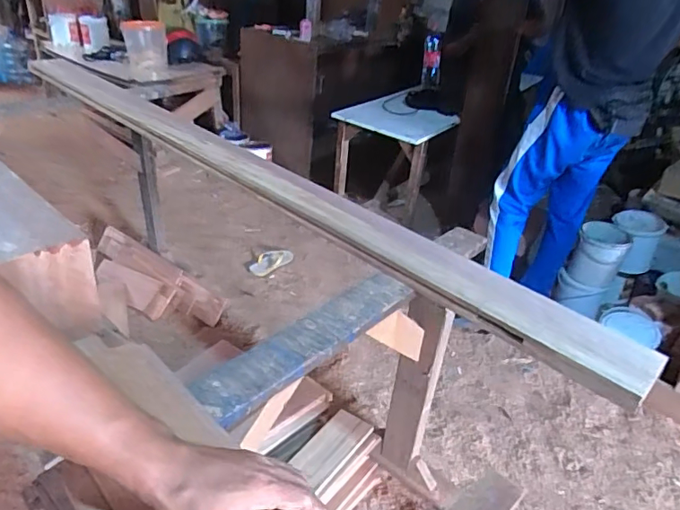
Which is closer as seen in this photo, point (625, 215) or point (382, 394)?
point (382, 394)

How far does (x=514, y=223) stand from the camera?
1810 millimetres

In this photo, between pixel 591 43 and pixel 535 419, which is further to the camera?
pixel 535 419

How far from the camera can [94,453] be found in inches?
14.79

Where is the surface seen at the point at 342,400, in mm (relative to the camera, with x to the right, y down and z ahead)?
(7, 481, 1674)

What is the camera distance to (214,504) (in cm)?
39.1

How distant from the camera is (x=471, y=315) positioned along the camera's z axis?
872mm

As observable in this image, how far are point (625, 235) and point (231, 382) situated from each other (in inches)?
63.08

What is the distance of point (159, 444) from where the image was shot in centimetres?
40.8

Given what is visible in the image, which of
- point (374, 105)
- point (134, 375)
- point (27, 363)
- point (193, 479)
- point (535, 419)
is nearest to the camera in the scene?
point (27, 363)

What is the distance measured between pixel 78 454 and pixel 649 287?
204.7cm

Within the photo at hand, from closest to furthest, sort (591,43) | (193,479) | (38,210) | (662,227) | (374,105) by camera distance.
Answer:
1. (193,479)
2. (38,210)
3. (591,43)
4. (662,227)
5. (374,105)

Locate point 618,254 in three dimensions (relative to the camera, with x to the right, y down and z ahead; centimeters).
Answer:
(94.5, 0.0, 176.3)

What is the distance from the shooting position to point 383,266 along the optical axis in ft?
3.158

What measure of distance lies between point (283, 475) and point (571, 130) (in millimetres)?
1443

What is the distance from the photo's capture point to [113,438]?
1.255 feet

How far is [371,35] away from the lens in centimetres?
249.8

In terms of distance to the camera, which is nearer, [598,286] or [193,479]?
[193,479]

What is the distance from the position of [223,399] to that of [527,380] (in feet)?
4.489

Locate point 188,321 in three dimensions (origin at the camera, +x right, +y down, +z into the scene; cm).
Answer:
(-58.3, 25.8, 193.4)

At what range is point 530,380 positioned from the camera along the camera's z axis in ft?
5.784

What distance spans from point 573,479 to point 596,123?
102.0 centimetres

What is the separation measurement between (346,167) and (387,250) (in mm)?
1542
